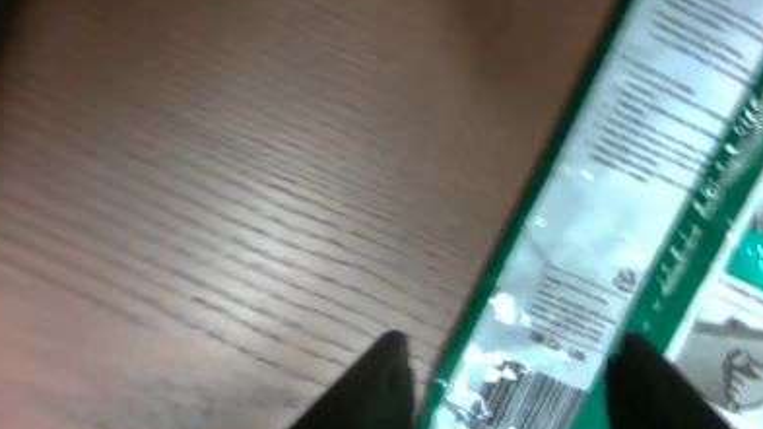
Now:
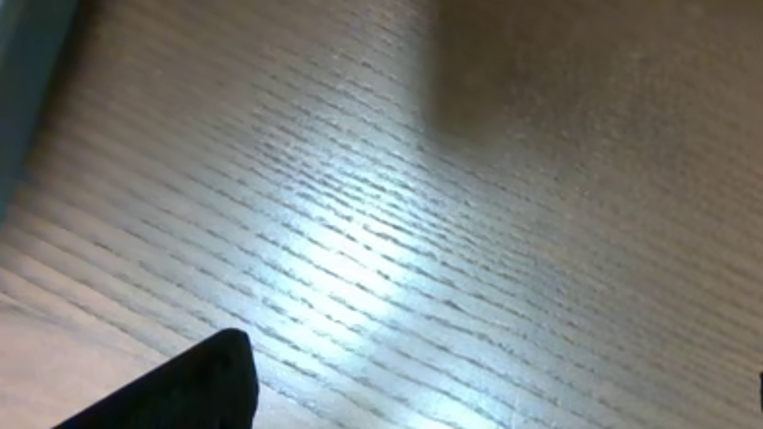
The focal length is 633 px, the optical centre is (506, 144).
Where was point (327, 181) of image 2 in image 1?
[225, 142]
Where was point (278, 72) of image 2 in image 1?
[182, 53]
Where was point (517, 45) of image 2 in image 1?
[380, 29]
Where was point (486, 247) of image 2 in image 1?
[362, 193]
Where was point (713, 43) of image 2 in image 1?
[534, 26]
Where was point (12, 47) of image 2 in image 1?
out of view
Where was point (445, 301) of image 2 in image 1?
[330, 240]
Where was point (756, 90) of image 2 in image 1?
[569, 62]
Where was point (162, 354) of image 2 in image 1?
[83, 297]
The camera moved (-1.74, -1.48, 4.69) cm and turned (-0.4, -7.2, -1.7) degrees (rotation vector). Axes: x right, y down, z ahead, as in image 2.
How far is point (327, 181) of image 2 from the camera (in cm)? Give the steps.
Same point in image 1: (225, 142)
Lens distortion: small
Corrected for the turn = (225, 142) rotated by (0.4, 7.2, 1.7) degrees = (316, 131)
Parallax in y = 131 - 181 = -50 px
Pixels from centre = 131 - 144 = -13 px
Depth = (focal length × move down - pixels from centre × move ahead) / parallax = (633 × (-1.48) - (-13) × 4.69) / (-50) = (-936.84 - (-60.97)) / (-50) = -875.87 / (-50) = 17.5 cm
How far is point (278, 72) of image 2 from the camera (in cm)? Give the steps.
Same point in image 1: (182, 53)
Lens distortion: small
Corrected for the turn = (182, 53) rotated by (0.4, 7.2, 1.7) degrees = (279, 45)
Parallax in y = 45 - 72 = -27 px
Pixels from centre = 45 - 144 = -99 px
Depth = (focal length × move down - pixels from centre × move ahead) / parallax = (633 × (-1.48) - (-99) × 4.69) / (-27) = (-936.84 - (-464.31)) / (-27) = -472.53 / (-27) = 17.5 cm
